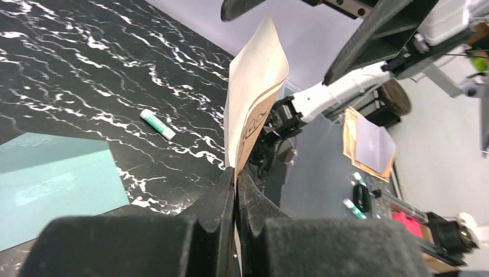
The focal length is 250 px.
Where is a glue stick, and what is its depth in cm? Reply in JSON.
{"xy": [157, 123], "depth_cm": 52.6}
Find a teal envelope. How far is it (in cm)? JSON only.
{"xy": [52, 179], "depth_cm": 39.8}
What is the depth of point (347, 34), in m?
0.725
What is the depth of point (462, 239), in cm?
83.4
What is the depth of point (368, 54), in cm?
17.2
